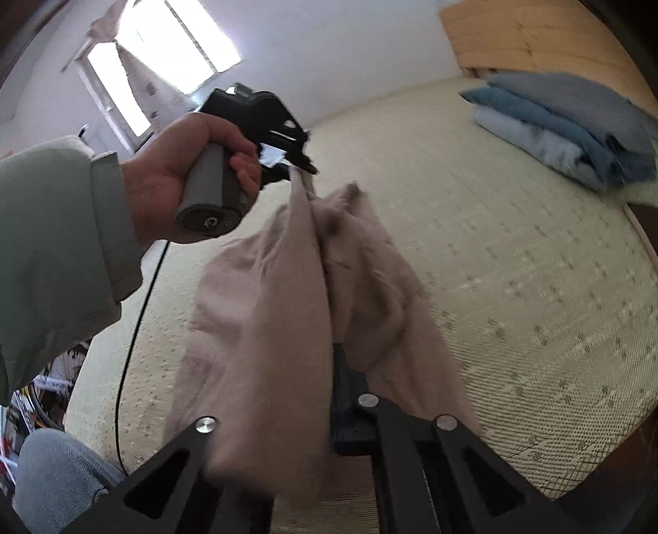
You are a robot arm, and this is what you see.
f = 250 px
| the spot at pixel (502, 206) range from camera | 21.7 centimetres |
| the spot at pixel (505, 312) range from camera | 14.6 centimetres |
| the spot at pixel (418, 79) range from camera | 101.4 centimetres |
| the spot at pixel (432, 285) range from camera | 19.4 centimetres |
